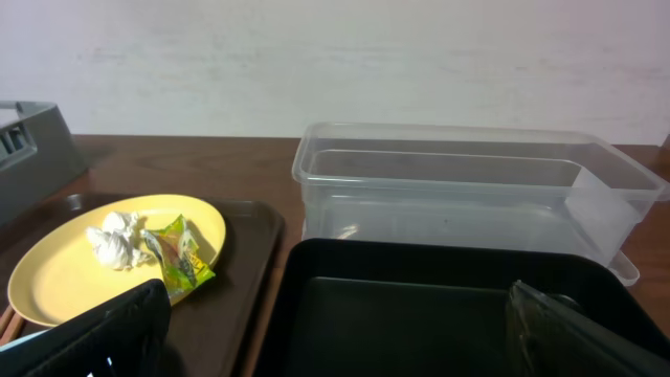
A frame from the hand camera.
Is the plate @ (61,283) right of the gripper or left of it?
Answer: left
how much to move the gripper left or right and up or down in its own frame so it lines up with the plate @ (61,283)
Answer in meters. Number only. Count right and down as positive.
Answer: [-0.25, 0.14]
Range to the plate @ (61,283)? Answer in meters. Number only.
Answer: 0.31
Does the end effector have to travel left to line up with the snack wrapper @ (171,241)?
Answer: Yes.
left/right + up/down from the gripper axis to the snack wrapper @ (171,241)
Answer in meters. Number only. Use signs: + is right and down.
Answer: [-0.16, 0.12]
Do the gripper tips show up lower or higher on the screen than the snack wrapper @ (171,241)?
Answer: Lower.
